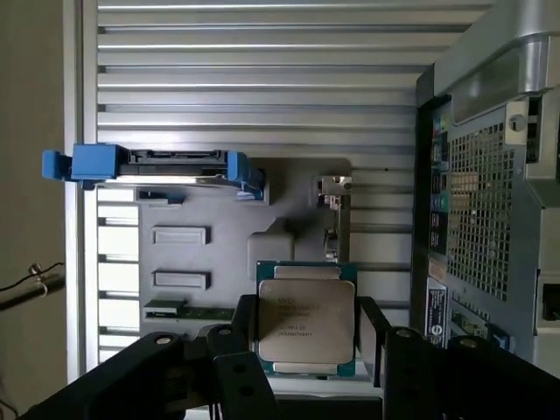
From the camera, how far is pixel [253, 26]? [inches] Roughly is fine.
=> Roughly 14 inches
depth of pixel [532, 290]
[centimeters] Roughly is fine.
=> Roughly 18 centimeters
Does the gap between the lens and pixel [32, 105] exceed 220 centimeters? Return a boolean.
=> False
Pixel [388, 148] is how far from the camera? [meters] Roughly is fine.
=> Roughly 0.34 meters
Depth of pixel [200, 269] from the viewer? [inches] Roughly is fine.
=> Roughly 14 inches
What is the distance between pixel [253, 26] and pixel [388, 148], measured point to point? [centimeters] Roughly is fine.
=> Roughly 18 centimeters
